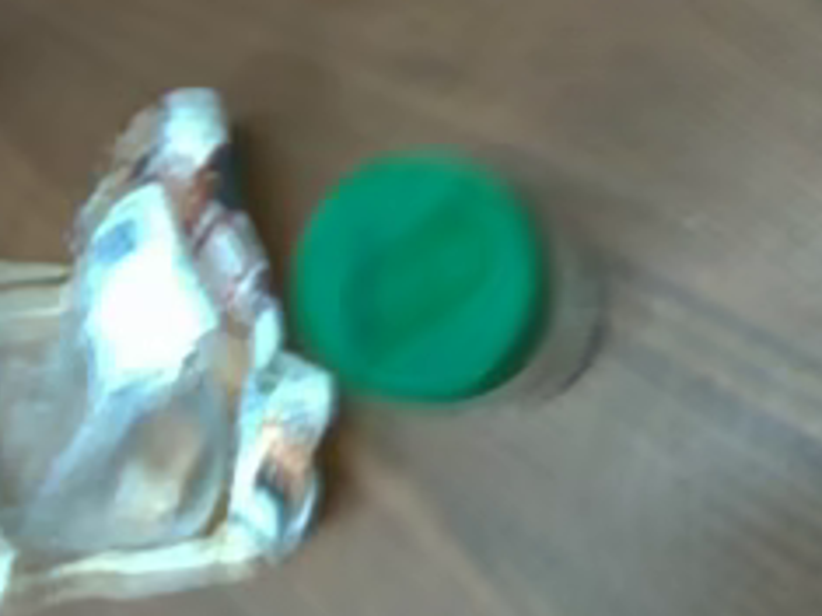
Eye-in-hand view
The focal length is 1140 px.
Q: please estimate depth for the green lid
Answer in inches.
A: Somewhere near 11.4 inches.
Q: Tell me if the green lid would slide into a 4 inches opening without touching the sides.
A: yes
